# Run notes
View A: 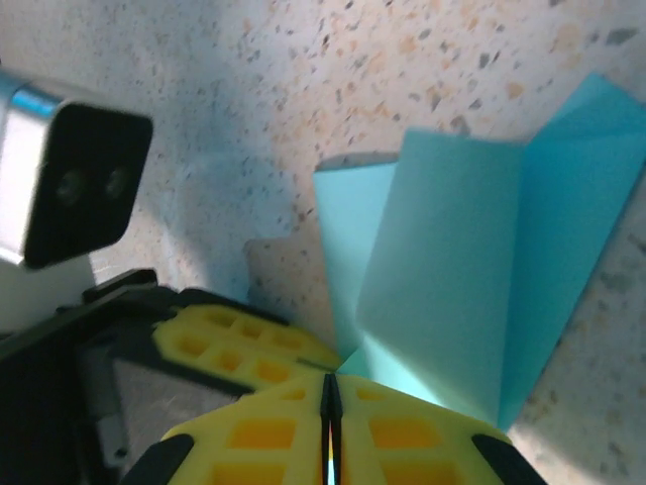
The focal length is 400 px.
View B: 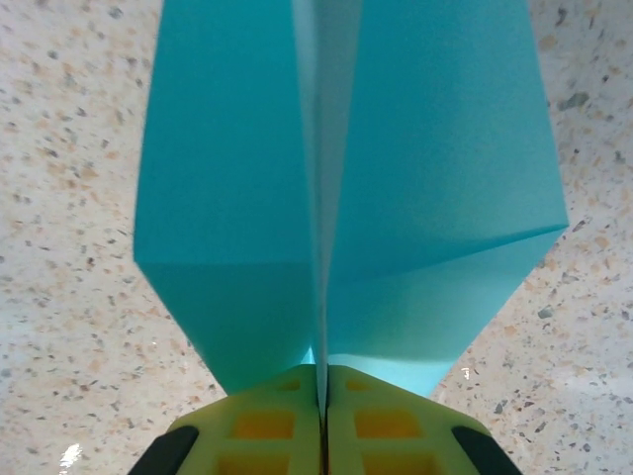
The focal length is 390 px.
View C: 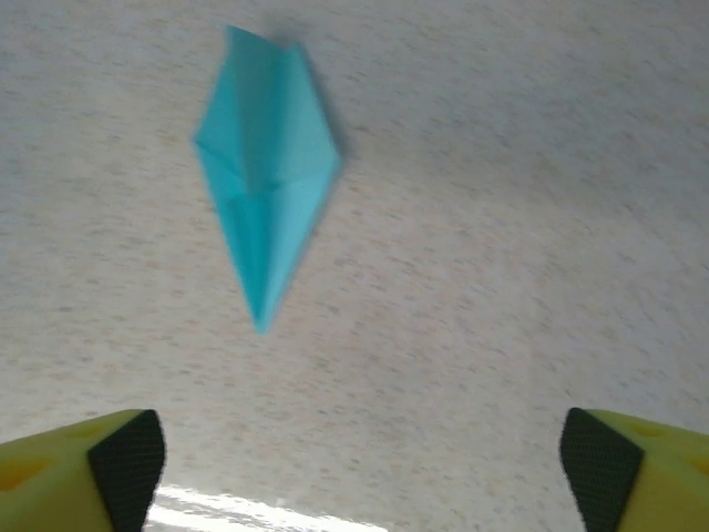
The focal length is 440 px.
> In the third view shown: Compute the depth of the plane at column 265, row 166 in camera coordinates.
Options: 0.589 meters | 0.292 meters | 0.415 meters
0.292 meters
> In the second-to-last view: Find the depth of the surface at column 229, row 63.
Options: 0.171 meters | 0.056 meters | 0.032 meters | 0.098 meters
0.098 meters
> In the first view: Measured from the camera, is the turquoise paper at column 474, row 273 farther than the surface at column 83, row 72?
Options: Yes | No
No
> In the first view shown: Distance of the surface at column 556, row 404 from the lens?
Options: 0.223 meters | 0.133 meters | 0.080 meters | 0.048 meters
0.080 meters
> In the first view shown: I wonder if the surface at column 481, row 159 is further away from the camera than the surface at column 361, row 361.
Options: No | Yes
No
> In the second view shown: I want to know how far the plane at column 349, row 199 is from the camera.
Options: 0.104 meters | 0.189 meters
0.104 meters
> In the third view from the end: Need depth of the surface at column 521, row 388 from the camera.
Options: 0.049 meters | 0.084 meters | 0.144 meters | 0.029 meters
0.084 meters
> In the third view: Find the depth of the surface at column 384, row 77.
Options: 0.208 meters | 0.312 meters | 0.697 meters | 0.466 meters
0.312 meters
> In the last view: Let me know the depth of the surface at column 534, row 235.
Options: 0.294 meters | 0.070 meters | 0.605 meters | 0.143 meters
0.294 meters
